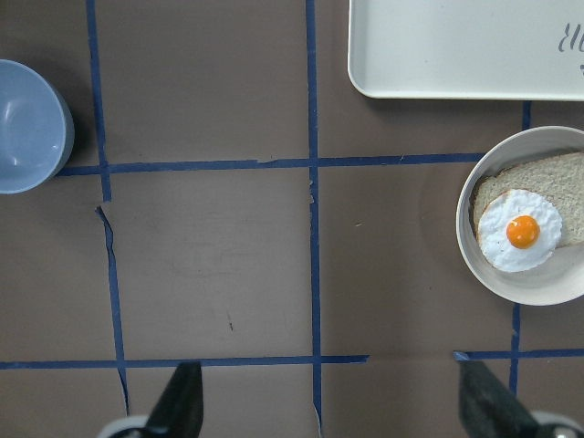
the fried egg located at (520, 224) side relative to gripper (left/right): right
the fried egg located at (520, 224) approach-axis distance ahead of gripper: 30.3 centimeters
